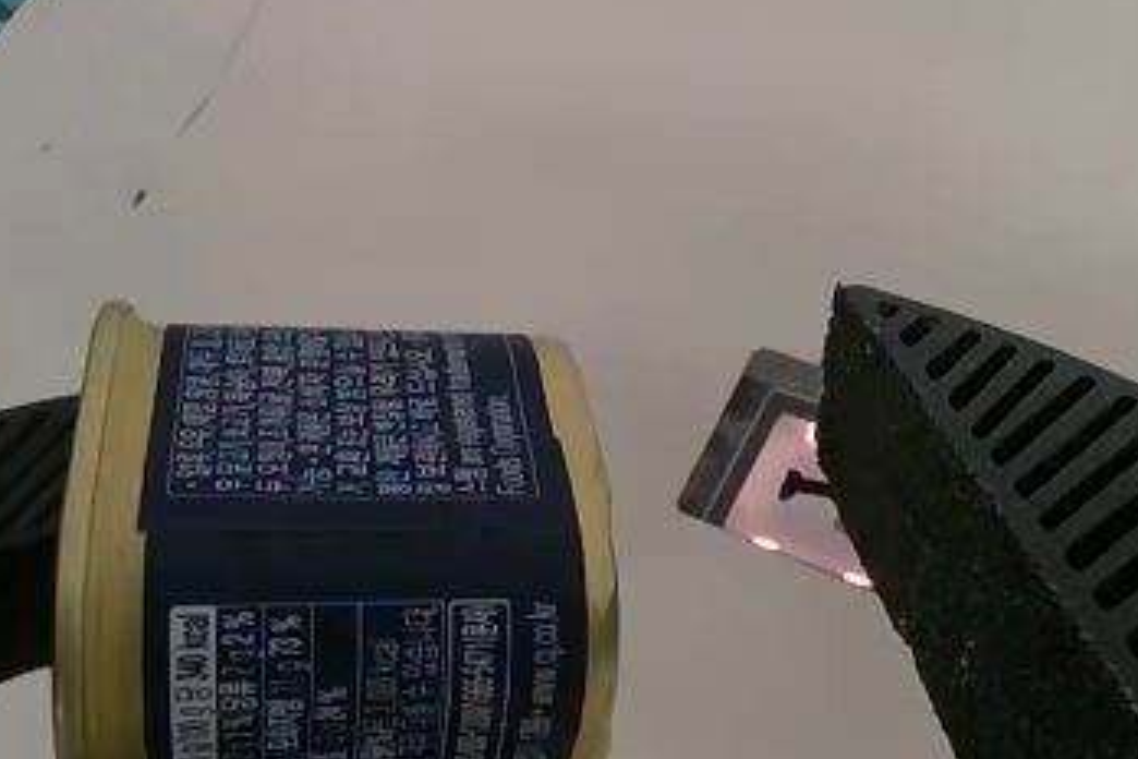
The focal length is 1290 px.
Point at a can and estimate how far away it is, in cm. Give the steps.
Position in the image: (351, 577)
Opposite edges: (60, 603), (616, 603)
Apparent span = 616 − 60 = 556 px
Actual span ≈ 5.2 cm
Depth = focal length × actual span ÷ apparent span = 1290 × 5.2 ÷ 556 = 12.1 cm
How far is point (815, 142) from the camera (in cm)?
38.2
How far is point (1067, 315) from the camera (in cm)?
33.0
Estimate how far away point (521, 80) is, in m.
0.433
